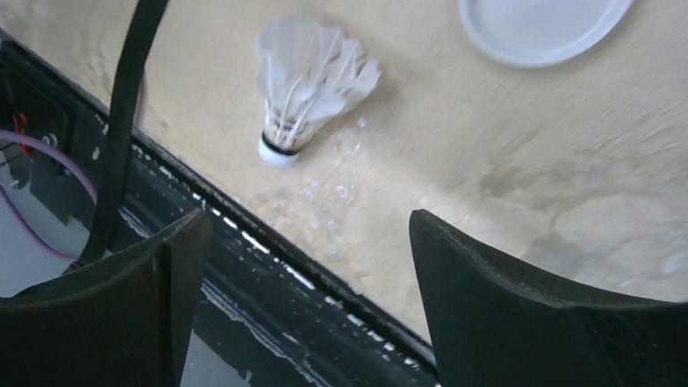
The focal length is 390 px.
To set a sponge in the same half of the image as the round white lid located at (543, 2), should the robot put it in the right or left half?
Right
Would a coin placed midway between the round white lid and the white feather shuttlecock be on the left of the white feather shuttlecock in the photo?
No
